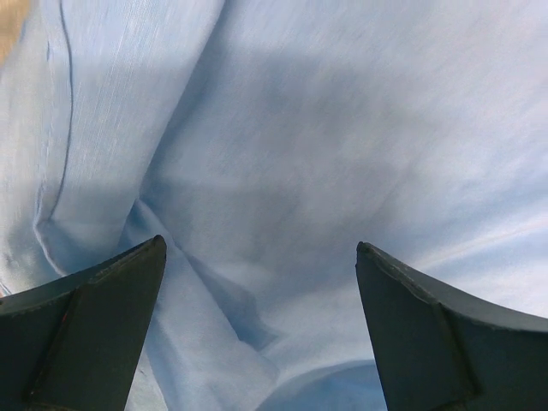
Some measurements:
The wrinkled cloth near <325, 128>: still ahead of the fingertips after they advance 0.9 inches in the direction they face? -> Yes
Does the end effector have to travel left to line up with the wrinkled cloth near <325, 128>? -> No
